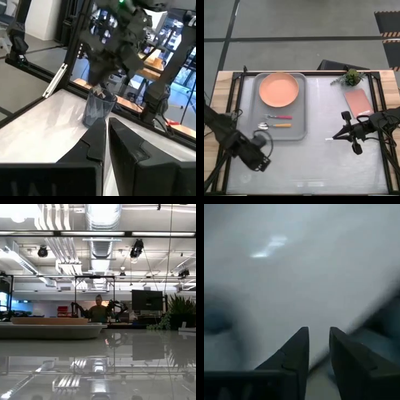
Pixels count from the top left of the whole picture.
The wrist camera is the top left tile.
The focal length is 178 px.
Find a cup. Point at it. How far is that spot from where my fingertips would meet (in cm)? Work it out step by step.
Where the fingertips would meet: at (111, 127), depth ≈ 10.9 cm
Cup: at (101, 106), depth ≈ 51.9 cm
Ahead = object depth - fingertip depth = 51.9 - 10.9 = 41.0 cm
Right of the fingertips ≈ 1.2 cm
Down from the fingertips ≈ 0.7 cm
Total distance = √(ahead² + right² + down²) = √(41.0² + 1.2² + 0.7²) = 41.0 cm
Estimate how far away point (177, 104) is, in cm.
362.1
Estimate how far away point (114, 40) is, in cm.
37.8
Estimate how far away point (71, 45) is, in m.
0.660
